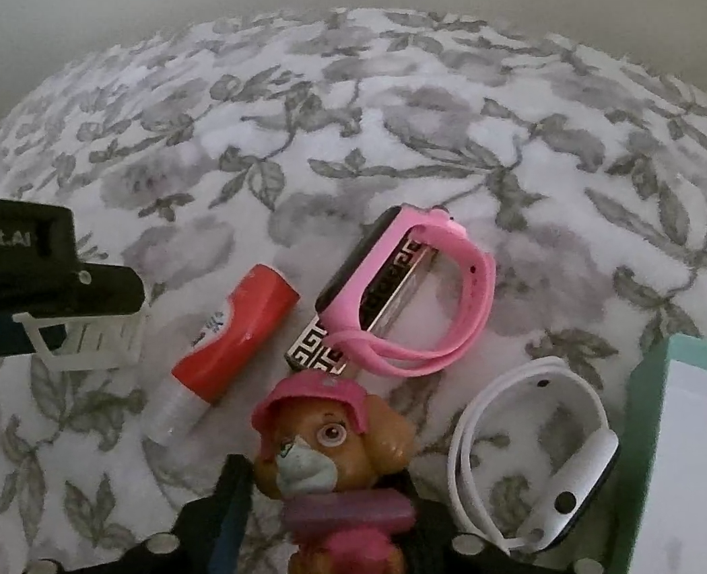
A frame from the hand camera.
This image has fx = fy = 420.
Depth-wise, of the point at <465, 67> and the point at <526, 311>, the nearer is the point at <526, 311>.
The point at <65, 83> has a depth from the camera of 46.4 centimeters.
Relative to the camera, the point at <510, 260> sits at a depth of 16.2 centimeters.
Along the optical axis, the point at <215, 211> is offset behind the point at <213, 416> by 6.3 centimeters.
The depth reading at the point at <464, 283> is 15.4 centimeters.
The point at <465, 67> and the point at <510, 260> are 17.5 centimeters apart.
